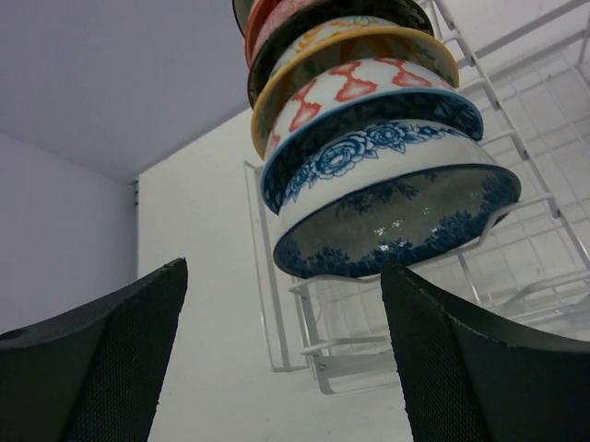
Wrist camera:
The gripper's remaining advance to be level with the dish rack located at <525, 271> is 0.134 m.
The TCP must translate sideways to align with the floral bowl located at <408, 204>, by 0.074 m to the right.
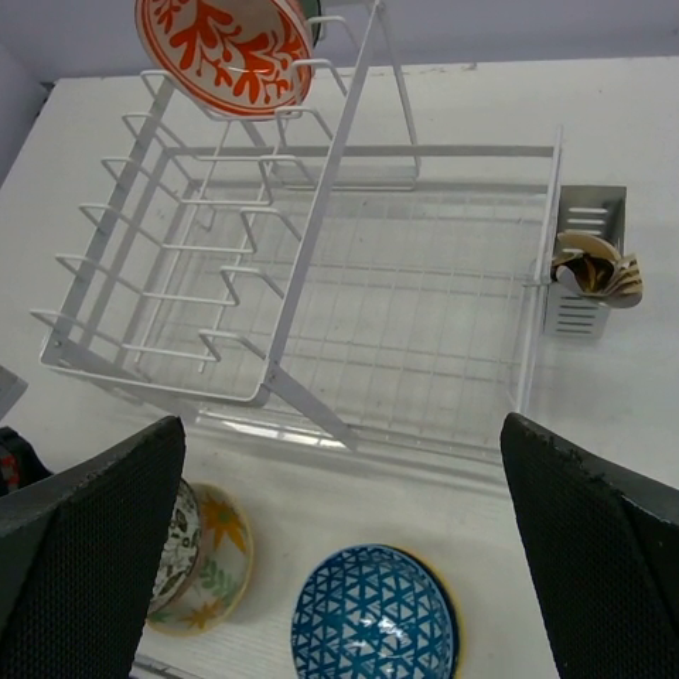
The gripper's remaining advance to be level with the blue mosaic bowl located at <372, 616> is 0.030 m.
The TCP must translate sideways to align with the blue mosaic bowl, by 0.020 m to the right.
